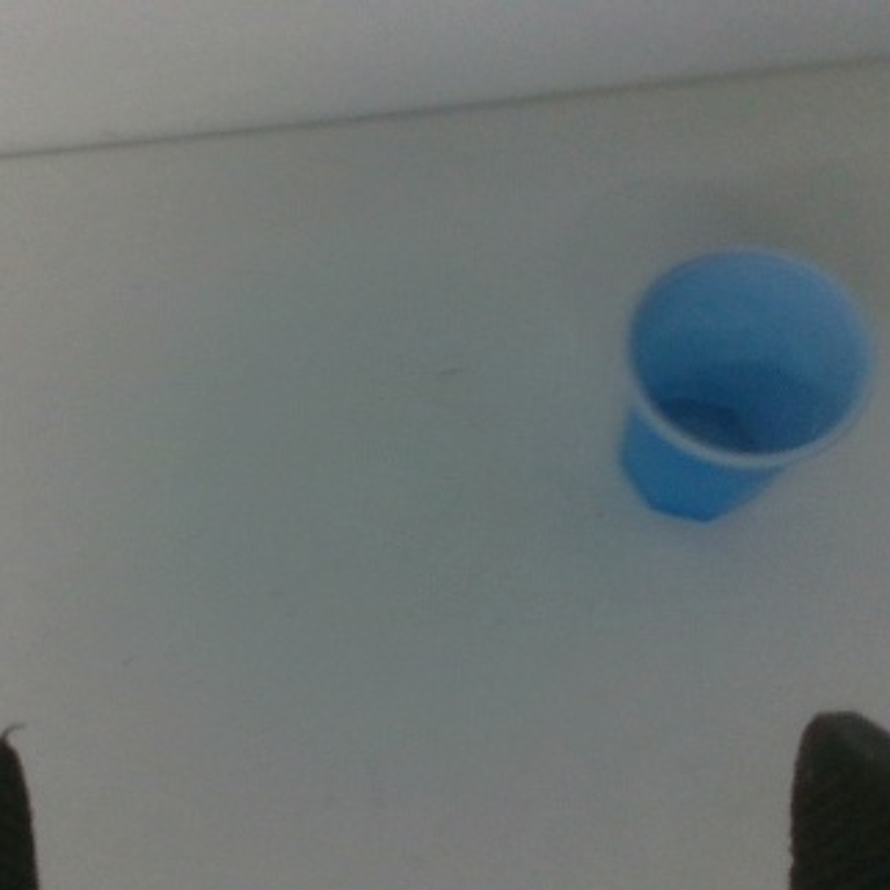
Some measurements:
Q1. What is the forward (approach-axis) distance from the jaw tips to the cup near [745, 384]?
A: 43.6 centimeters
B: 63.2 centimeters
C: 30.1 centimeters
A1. C: 30.1 centimeters

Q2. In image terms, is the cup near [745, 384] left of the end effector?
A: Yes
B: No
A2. B: No

